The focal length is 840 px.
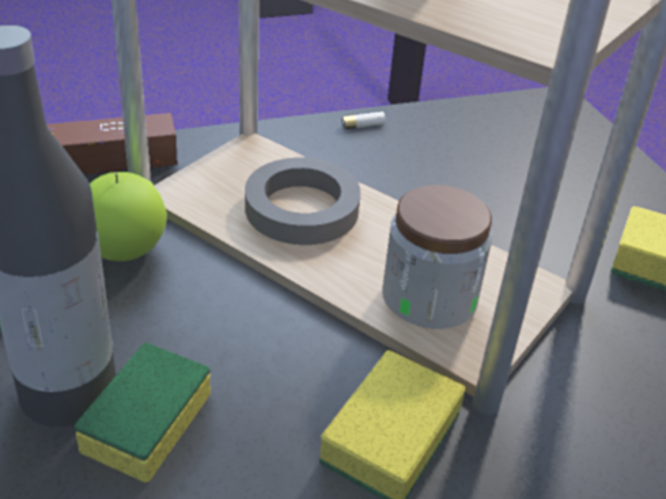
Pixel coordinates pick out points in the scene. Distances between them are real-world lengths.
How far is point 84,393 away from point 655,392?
1.471ft

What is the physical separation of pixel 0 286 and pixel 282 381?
0.237 meters

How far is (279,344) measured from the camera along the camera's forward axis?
709mm

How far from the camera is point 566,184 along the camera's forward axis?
3.019 feet

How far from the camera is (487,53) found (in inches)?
20.39

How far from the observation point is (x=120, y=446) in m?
0.582

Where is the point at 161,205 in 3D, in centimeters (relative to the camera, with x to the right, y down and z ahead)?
(-15.7, -3.9, 75.5)

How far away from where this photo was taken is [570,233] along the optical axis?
85.3 cm

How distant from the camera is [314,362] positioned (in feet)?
2.285

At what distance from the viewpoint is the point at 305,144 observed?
3.116 ft

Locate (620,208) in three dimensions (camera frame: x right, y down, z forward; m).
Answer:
(0.298, -0.043, 0.891)

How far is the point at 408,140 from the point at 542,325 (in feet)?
1.045

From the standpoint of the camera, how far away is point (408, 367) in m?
0.657

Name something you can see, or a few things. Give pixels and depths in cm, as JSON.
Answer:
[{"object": "jar", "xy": [436, 256], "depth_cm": 66.5}, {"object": "sponge", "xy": [143, 411], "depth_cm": 60.6}]
